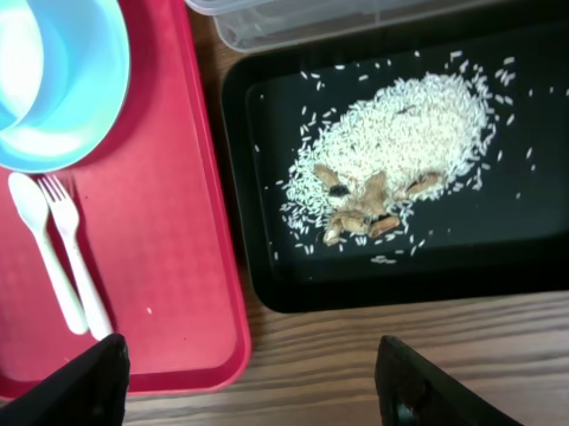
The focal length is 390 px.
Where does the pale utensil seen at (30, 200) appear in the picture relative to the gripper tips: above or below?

above

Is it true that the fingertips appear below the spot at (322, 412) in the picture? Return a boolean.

false

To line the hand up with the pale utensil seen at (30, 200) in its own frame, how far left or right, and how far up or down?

left by 0.200 meters; down by 0.062 meters

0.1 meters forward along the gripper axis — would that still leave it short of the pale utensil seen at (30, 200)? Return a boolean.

true

